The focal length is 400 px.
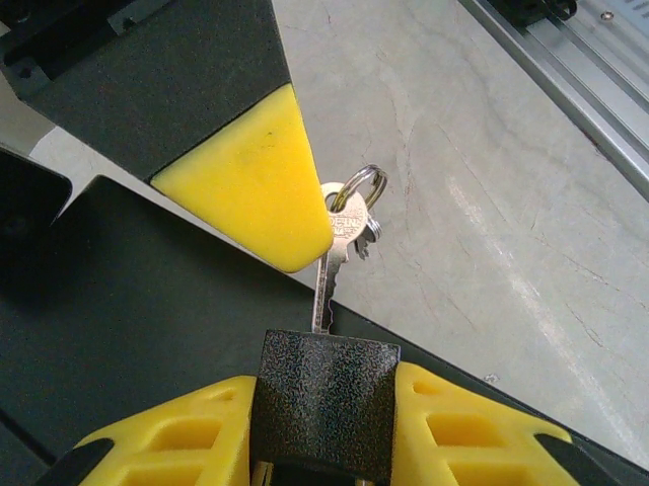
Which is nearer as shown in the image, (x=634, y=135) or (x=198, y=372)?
(x=198, y=372)

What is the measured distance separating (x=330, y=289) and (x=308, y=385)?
0.091 ft

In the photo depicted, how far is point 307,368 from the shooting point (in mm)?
88

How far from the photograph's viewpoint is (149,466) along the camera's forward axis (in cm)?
5.7

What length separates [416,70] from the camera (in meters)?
0.357

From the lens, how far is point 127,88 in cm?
8.1

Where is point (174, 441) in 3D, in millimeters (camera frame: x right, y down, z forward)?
(-26, 36, 71)

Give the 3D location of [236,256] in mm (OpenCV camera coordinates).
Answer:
(-24, 4, 118)

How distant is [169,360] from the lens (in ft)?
0.351

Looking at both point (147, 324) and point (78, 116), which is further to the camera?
point (147, 324)

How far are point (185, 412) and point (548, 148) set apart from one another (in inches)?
13.03

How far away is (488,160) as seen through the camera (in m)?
0.312

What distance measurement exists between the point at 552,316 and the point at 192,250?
0.243 meters

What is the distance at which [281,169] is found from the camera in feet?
0.277

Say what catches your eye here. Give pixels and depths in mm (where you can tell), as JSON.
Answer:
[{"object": "split ring", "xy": [361, 188]}, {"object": "key", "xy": [325, 289], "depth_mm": 106}, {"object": "padlock", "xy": [325, 390], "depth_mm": 86}]

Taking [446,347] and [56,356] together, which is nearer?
[56,356]

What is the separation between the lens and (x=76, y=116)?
0.266 feet

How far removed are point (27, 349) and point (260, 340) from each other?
68 millimetres
